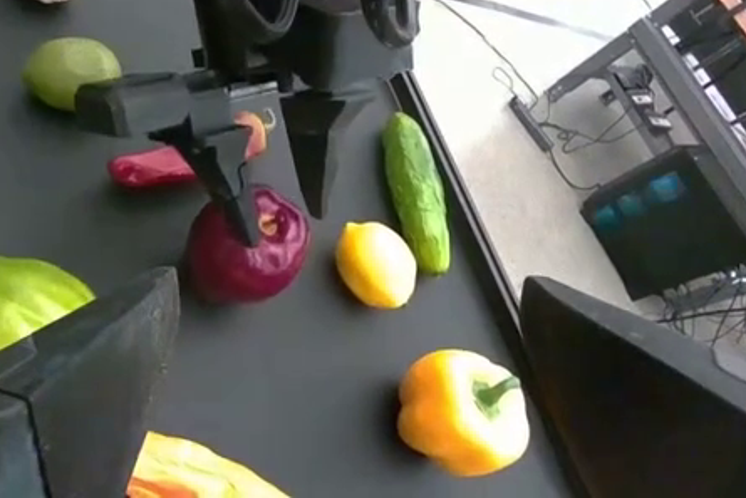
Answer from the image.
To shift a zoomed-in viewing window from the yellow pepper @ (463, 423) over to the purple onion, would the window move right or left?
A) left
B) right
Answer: A) left
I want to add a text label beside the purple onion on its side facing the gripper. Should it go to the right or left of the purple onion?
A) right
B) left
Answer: A) right
